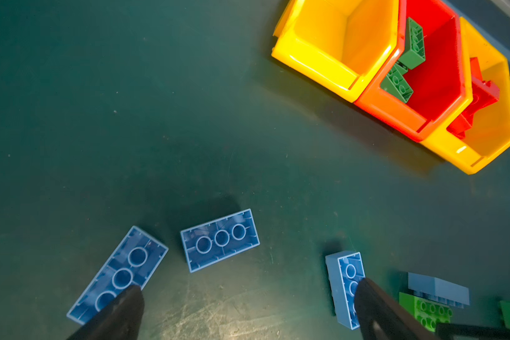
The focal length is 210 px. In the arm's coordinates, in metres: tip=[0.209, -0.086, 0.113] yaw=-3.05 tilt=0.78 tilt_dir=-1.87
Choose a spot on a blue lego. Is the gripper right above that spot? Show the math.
Blue lego: pixel (219, 239)
Spot straight below the gripper: (206, 260)
Gap right in the picture ≈ 0.011 m
Gap up in the picture ≈ 0.015 m
Picture right, in the arm's axes = (cos(yaw), sin(yaw)) = (cos(-3.05), sin(-3.05)) = (-0.996, -0.091)
Picture up, in the arm's axes = (-sin(yaw), cos(yaw)) = (0.091, -0.996)
Move = gap right * picture right + gap up * picture up = 0.011 * (-0.996, -0.091) + 0.015 * (0.091, -0.996) = (-0.010, -0.016) m
Target = tip + move = (0.209, -0.086) + (-0.010, -0.016) = (0.199, -0.102) m
Length of the move = sqrt((-0.010)^2 + (-0.016)^2) = 0.019 m
Lined up (within 0.02 m)? 0.019 < 0.02, so yes
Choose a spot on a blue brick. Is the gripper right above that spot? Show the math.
Blue brick: pixel (343, 262)
Spot straight below the gripper: (206, 260)
Gap right in the picture ≈ 0.148 m
Gap up in the picture ≈ -0.013 m
Picture right, in the arm's axes = (cos(yaw), sin(yaw)) = (cos(-3.05), sin(-3.05)) = (-0.996, -0.091)
Picture up, in the arm's axes = (-sin(yaw), cos(yaw)) = (0.091, -0.996)
Move = gap right * picture right + gap up * picture up = 0.148 * (-0.996, -0.091) + (-0.013) * (0.091, -0.996) = (-0.149, -0.001) m
Target = tip + move = (0.209, -0.086) + (-0.149, -0.001) = (0.060, -0.087) m
Length of the move = sqrt((-0.149)^2 + (-0.001)^2) = 0.149 m
Lined up (within 0.02 m)? 0.149 >= 0.02, so no
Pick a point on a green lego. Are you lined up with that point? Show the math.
Green lego: pixel (431, 313)
Spot straight below the gripper: (206, 260)
Gap right in the picture ≈ 0.267 m
Gap up in the picture ≈ -0.071 m
Picture right, in the arm's axes = (cos(yaw), sin(yaw)) = (cos(-3.05), sin(-3.05)) = (-0.996, -0.091)
Picture up, in the arm's axes = (-sin(yaw), cos(yaw)) = (0.091, -0.996)
Move = gap right * picture right + gap up * picture up = 0.267 * (-0.996, -0.091) + (-0.071) * (0.091, -0.996) = (-0.272, 0.046) m
Target = tip + move = (0.209, -0.086) + (-0.272, 0.046) = (-0.063, -0.040) m
Length of the move = sqrt((-0.272)^2 + 0.046^2) = 0.276 m
Lined up (within 0.02 m)? 0.276 >= 0.02, so no
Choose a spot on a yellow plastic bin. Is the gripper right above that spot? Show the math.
Yellow plastic bin: pixel (337, 26)
Spot straight below the gripper: (206, 260)
Gap right in the picture ≈ 0.193 m
Gap up in the picture ≈ 0.299 m
Picture right, in the arm's axes = (cos(yaw), sin(yaw)) = (cos(-3.05), sin(-3.05)) = (-0.996, -0.091)
Picture up, in the arm's axes = (-sin(yaw), cos(yaw)) = (0.091, -0.996)
Move = gap right * picture right + gap up * picture up = 0.193 * (-0.996, -0.091) + 0.299 * (0.091, -0.996) = (-0.165, -0.315) m
Target = tip + move = (0.209, -0.086) + (-0.165, -0.315) = (0.044, -0.401) m
Length of the move = sqrt((-0.165)^2 + (-0.315)^2) = 0.356 m
Lined up (within 0.02 m)? 0.356 >= 0.02, so no
